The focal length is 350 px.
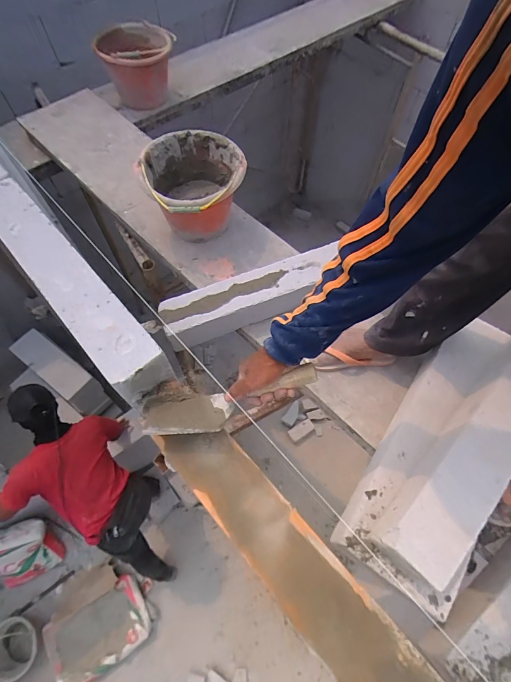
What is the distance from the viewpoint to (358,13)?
2140mm

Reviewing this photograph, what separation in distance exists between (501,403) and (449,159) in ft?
1.802

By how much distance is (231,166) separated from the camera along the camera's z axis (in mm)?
1015

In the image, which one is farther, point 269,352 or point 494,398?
point 494,398

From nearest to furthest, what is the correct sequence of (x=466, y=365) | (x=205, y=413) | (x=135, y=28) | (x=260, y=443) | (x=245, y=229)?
(x=205, y=413) < (x=466, y=365) < (x=245, y=229) < (x=135, y=28) < (x=260, y=443)

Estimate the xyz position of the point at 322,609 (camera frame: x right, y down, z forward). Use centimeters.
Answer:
(9.8, 39.4, 52.1)

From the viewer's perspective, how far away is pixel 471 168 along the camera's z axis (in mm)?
265

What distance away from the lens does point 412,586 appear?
0.603 m

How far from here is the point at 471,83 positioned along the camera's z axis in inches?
8.46

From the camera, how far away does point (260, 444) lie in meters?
2.838

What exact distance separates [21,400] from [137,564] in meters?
1.250

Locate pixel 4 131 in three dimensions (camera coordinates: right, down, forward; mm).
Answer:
(-963, -805, 1360)

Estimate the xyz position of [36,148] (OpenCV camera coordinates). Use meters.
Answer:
(-0.834, -0.733, 1.348)

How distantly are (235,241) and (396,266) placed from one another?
0.792 metres

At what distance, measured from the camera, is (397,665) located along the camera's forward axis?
49.5 centimetres

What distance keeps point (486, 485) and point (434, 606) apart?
224mm

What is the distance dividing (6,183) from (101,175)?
0.466m

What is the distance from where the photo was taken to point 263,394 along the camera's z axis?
583 millimetres

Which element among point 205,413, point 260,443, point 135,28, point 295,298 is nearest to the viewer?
point 205,413

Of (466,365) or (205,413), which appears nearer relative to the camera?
(205,413)

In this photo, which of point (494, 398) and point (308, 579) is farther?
point (494, 398)

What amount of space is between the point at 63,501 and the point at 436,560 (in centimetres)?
156.2

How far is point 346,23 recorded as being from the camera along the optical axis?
6.838ft
